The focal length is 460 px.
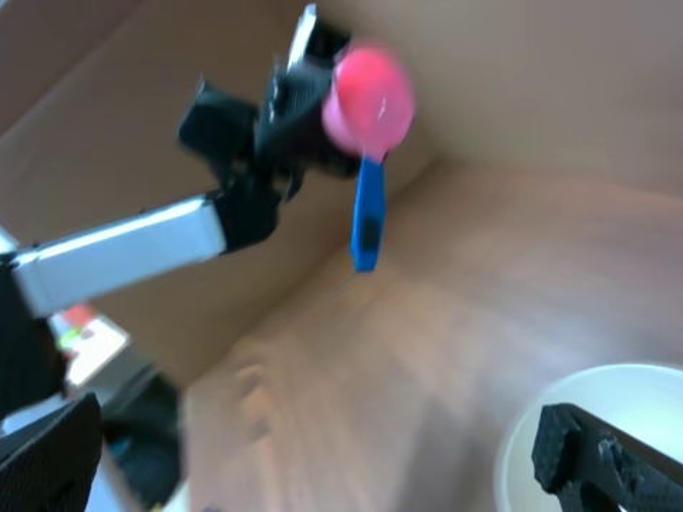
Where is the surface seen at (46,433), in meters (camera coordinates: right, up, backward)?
(-0.048, -0.029, -0.074)

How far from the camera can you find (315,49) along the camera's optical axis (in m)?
0.405

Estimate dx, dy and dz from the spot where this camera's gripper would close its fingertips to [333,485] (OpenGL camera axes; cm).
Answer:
(-0.7, -25.1, -47.6)

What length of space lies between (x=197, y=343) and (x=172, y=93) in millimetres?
524

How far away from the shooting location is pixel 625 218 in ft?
1.892

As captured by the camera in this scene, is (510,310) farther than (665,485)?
Yes

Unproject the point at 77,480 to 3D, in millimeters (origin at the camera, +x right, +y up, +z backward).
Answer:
(-49, -42, -84)

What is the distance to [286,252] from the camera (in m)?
0.998

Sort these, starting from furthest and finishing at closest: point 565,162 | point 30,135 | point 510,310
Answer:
point 30,135, point 565,162, point 510,310

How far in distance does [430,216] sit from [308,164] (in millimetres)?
513

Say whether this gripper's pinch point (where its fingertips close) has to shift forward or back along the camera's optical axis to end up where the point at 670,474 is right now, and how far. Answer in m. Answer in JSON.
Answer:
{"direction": "back", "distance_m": 0.029}

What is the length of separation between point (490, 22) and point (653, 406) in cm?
49.8

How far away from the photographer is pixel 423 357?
0.628 metres

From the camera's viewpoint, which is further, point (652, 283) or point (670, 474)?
point (652, 283)

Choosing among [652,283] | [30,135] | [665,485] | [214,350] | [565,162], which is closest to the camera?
[665,485]

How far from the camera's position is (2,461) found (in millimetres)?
64

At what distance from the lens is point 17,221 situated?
85.3cm

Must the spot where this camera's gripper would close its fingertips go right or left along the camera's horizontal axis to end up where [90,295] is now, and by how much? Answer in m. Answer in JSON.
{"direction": "left", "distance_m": 0.220}

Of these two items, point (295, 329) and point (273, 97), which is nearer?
point (273, 97)

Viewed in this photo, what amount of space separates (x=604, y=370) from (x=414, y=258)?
471 mm

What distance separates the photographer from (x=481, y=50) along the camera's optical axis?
0.668 m

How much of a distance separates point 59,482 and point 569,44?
0.621 m

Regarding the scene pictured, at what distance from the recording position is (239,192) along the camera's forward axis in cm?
44.2

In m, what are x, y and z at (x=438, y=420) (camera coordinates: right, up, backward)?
(0.114, -0.192, -0.542)

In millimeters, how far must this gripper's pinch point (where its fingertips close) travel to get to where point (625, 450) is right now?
53

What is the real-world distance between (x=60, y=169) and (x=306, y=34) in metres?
0.677

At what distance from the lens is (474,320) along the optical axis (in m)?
0.618
